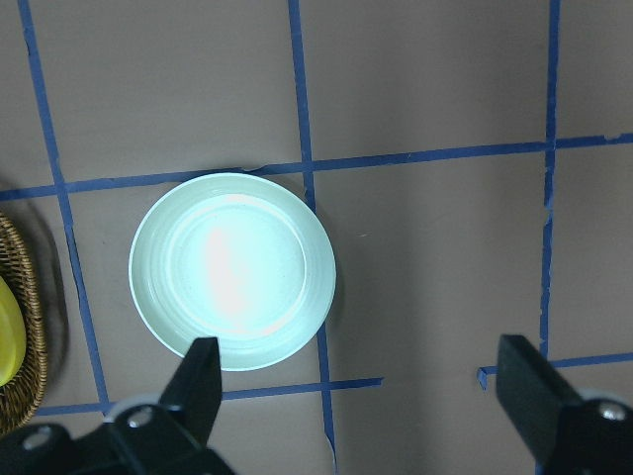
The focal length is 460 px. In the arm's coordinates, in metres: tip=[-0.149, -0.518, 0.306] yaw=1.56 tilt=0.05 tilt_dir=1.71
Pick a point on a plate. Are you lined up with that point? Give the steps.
Plate: at (231, 256)
Where the gripper would land: (326, 214)
Error right in the picture ≈ -0.096 m
Error up in the picture ≈ -0.041 m
Picture right, in the arm's axes = (cos(yaw), sin(yaw)) = (cos(1.56), sin(1.56)) = (0.011, 1.000)
Picture up, in the arm's axes = (-sin(yaw), cos(yaw)) = (-1.000, 0.011)
Move = error right · picture right + error up · picture up = -0.096 · (0.011, 1.000) + (-0.041) · (-1.000, 0.011) = (0.040, -0.096) m
Target = tip + move = (-0.149, -0.518) + (0.040, -0.096) = (-0.109, -0.614) m
Distance to move = √(0.040² + (-0.096)²) = 0.104 m
Lined up (within 0.02 m)? 0.104 ≥ 0.02, so no
